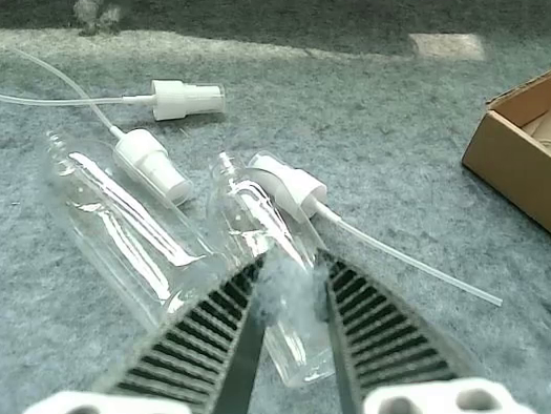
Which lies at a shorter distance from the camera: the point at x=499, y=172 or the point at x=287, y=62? the point at x=499, y=172
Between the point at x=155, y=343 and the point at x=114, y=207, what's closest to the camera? the point at x=155, y=343
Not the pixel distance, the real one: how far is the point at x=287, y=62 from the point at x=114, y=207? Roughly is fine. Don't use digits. seventeen centimetres
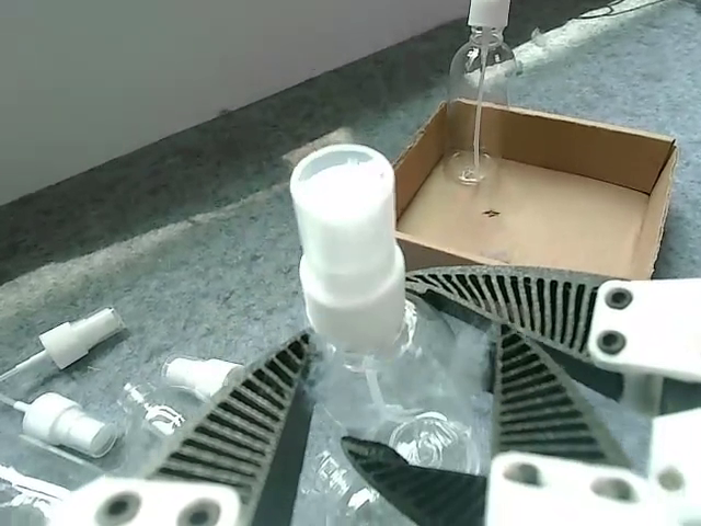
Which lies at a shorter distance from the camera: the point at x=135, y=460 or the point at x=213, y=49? the point at x=135, y=460
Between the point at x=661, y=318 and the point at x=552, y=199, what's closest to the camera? the point at x=661, y=318
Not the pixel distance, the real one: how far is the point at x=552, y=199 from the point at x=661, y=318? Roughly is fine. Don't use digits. twenty-five centimetres
